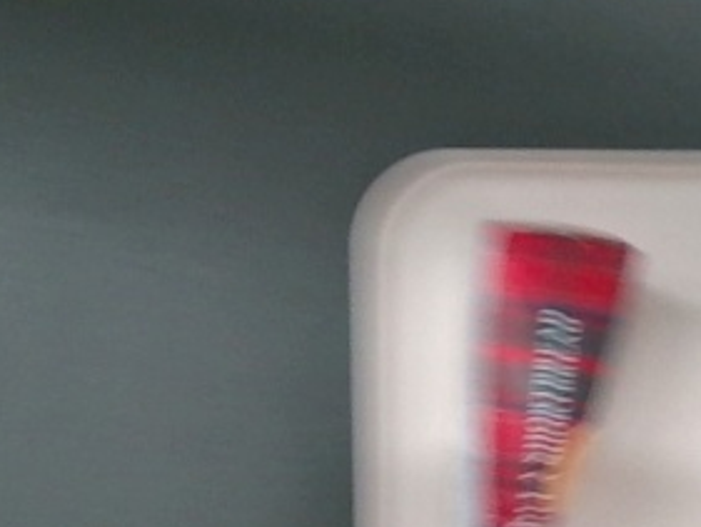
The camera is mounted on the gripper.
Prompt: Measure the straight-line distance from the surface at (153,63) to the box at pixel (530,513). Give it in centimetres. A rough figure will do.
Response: Between the surface at (153,63) and the box at pixel (530,513), the distance is 20 centimeters.

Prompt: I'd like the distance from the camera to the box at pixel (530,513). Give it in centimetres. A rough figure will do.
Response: The distance between the lens and the box at pixel (530,513) is 30 centimeters.

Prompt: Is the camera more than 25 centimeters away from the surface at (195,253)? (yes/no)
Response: Yes

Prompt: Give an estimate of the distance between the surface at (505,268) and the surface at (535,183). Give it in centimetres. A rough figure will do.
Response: The 3D distance between the surface at (505,268) and the surface at (535,183) comes to 5 centimeters.

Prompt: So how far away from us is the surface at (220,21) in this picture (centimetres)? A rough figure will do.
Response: Judging by eye, the surface at (220,21) is 35 centimeters from the camera.

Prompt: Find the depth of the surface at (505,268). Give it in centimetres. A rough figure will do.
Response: The camera's distance to the surface at (505,268) comes out to 31 centimeters.

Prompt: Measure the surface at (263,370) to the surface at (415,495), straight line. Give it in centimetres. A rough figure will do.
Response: Straight-line distance, the surface at (263,370) to the surface at (415,495): 7 centimeters.

